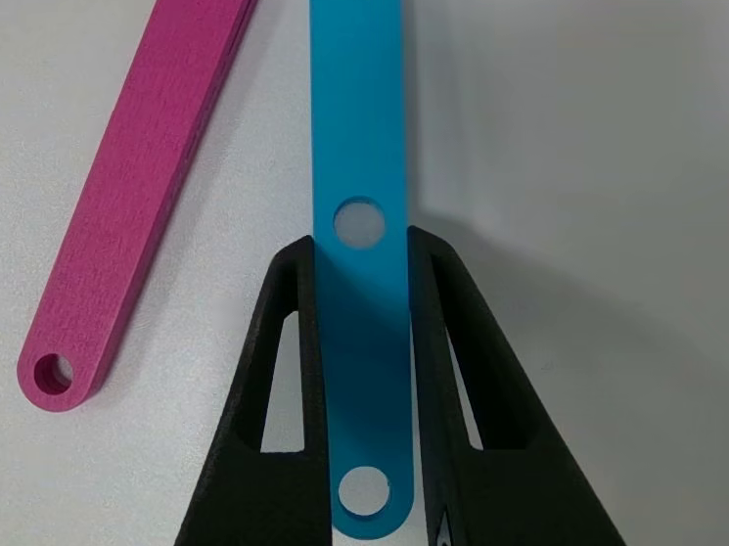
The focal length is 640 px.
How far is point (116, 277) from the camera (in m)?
0.138
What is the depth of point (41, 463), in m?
0.147
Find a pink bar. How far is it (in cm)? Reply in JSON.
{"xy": [95, 249], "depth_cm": 13.8}
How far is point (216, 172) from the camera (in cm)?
14.1
